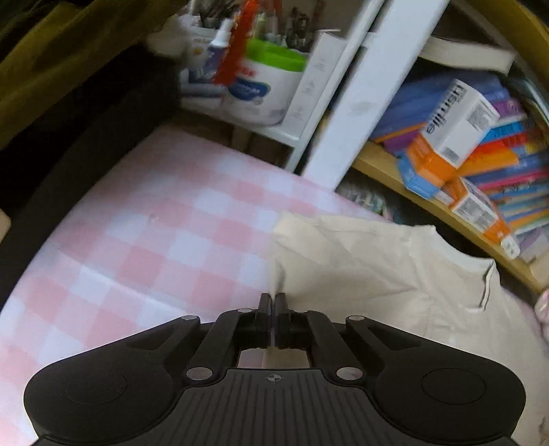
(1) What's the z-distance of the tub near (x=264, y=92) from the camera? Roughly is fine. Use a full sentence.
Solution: Along the camera's viewing axis, the tub near (x=264, y=92) is 27cm out.
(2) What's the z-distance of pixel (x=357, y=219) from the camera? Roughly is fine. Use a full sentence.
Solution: Along the camera's viewing axis, pixel (x=357, y=219) is 24cm out.
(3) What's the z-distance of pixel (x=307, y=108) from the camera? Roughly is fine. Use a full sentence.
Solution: Along the camera's viewing axis, pixel (x=307, y=108) is 29cm out.
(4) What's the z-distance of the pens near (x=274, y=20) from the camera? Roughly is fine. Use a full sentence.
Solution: Along the camera's viewing axis, the pens near (x=274, y=20) is 29cm out.
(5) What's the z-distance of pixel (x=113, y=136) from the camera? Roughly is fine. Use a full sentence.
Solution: Along the camera's viewing axis, pixel (x=113, y=136) is 18cm out.
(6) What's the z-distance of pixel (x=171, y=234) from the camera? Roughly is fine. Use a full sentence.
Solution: Along the camera's viewing axis, pixel (x=171, y=234) is 18cm out.
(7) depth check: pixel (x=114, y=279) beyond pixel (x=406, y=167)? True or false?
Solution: False
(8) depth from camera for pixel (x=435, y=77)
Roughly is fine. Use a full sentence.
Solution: Measured from the camera, pixel (x=435, y=77) is 22cm away.
